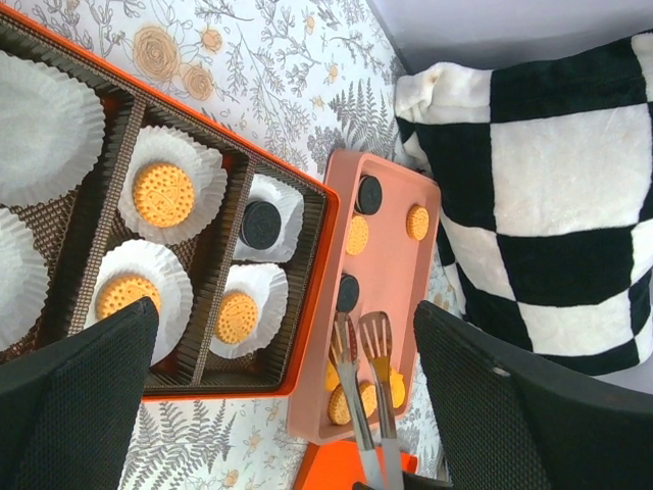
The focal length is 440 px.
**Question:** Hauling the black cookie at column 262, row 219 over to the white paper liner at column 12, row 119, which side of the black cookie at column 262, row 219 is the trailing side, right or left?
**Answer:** Right.

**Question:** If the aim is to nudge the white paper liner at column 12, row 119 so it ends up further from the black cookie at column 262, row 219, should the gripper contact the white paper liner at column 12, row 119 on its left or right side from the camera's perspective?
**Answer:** Right.

